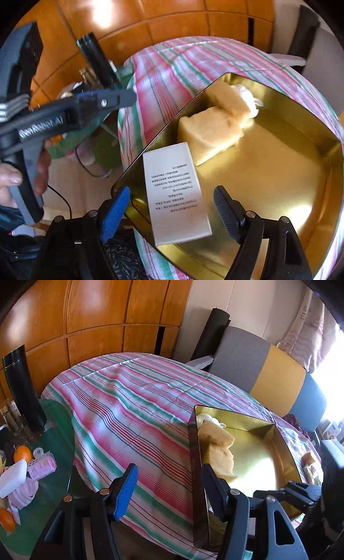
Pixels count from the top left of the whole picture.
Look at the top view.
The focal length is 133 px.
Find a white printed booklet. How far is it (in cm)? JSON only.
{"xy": [176, 196], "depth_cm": 11.0}
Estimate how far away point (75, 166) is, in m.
0.91
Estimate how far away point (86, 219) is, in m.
0.06
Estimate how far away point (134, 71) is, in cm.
37.3
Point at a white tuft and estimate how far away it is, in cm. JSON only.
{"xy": [252, 97], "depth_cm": 17.6}
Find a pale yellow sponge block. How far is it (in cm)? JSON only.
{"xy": [211, 131], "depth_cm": 14.6}
